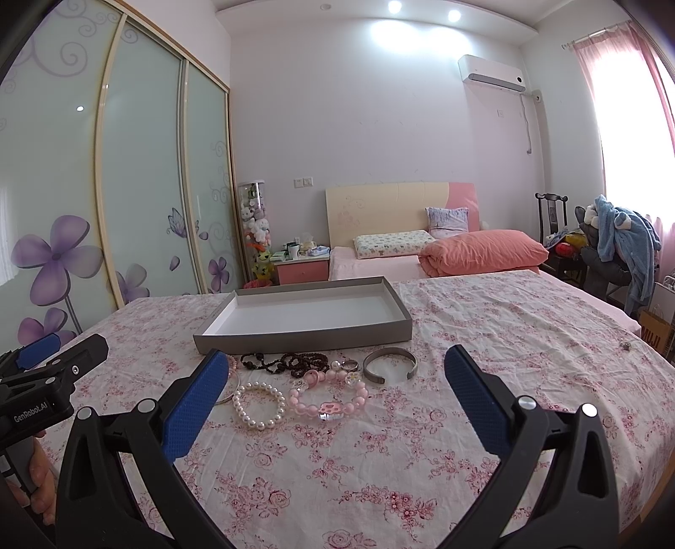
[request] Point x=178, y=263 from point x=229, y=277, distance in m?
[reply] About 0.71 metres.
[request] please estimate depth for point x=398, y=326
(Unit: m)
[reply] About 0.34 metres.
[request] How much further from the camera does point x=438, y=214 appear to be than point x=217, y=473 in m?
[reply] About 2.01 metres.
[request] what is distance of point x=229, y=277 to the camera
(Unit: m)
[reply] About 2.12 metres.
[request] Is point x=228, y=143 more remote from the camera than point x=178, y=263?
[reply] Yep.
